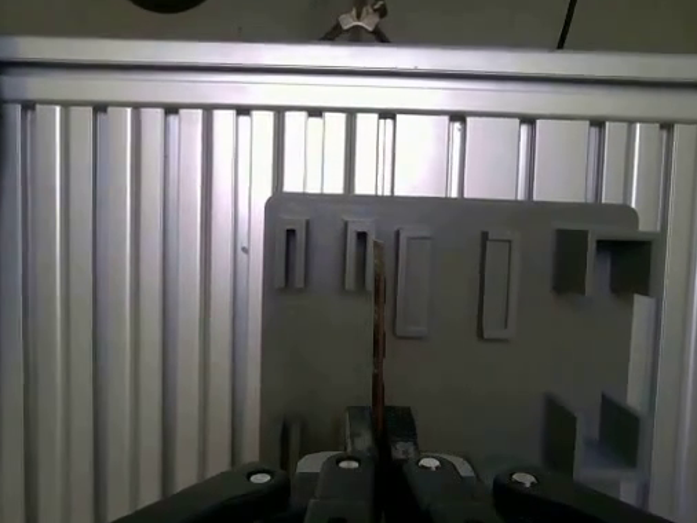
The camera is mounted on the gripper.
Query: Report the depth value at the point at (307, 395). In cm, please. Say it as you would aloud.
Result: thirty centimetres
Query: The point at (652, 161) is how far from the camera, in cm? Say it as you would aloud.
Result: thirty-one centimetres
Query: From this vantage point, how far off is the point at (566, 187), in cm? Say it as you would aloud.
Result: thirty-one centimetres
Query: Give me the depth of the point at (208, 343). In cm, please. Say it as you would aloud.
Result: thirty centimetres
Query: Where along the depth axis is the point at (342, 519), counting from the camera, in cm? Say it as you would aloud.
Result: nine centimetres
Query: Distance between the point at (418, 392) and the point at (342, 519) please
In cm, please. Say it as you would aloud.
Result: twenty-two centimetres
